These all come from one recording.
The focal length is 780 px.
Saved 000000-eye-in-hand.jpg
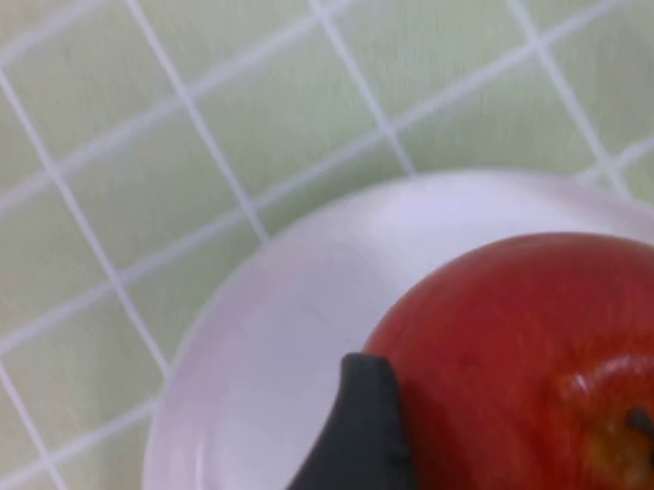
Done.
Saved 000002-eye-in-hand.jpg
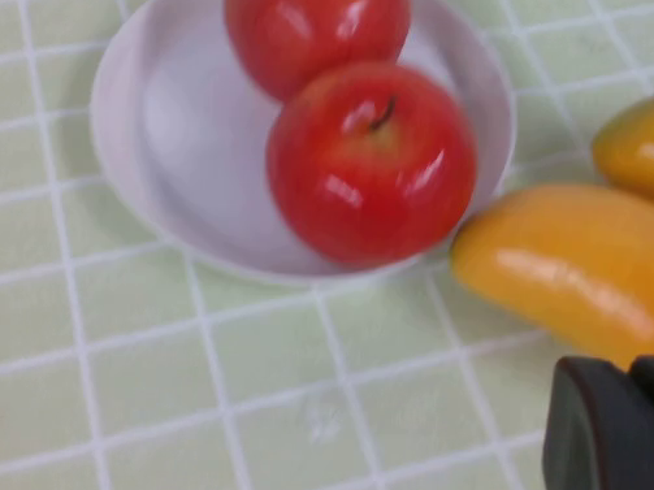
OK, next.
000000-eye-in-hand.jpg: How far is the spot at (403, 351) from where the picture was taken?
4.1 inches

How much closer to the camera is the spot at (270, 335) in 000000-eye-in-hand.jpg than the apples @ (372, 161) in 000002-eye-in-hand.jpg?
1.5 inches

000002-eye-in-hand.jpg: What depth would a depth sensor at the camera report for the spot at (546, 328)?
11.7 inches

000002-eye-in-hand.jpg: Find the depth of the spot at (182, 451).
11.5 inches

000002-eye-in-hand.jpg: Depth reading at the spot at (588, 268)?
11.0 inches

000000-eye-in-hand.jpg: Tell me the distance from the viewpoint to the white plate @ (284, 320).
9.3 inches

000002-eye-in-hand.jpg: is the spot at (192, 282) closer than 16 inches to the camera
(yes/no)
yes

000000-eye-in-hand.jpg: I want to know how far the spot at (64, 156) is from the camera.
10.1 inches

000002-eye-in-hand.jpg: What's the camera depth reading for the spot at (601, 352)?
11.3 inches

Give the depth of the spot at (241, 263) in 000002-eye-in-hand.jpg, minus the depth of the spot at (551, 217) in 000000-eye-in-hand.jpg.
3.9 inches

